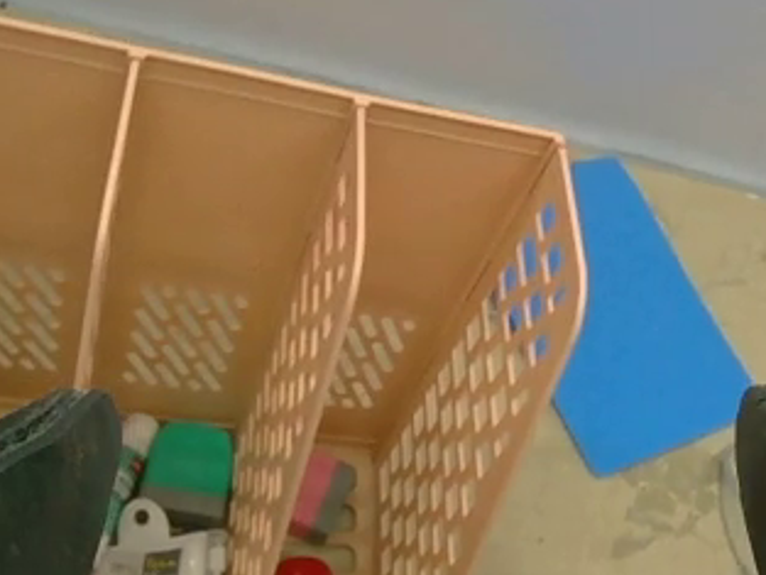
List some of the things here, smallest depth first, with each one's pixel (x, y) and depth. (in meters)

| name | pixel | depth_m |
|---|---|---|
| green eraser | [197, 458] | 0.538 |
| pink eraser | [309, 519] | 0.542 |

